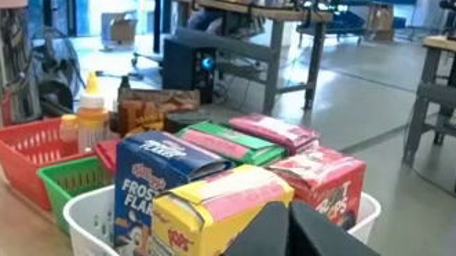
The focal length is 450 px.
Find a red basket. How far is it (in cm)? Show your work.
Pixel: (28, 139)
Edges: (10, 182), (59, 119)
Span in pixels = √((59 - 10)² + (182 - 119)²) = 80 px
Physical span ≈ 8.9 cm
Distance = focal length · physical span / span in pixels = 450 · 8.9 / 80 = 50.1 cm
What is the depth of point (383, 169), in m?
2.275
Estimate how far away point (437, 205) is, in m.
1.976
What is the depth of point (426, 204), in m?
1.979
